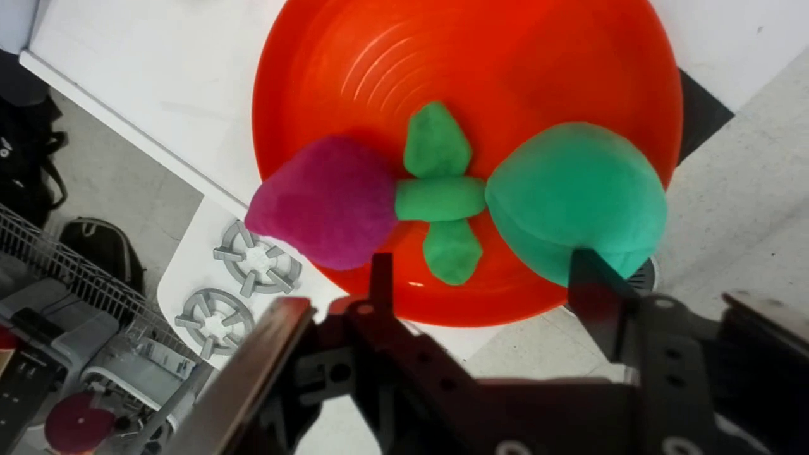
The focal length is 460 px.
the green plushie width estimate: 5.7 cm
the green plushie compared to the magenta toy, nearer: the green plushie
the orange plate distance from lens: 19.9 cm
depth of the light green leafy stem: 20.8 cm
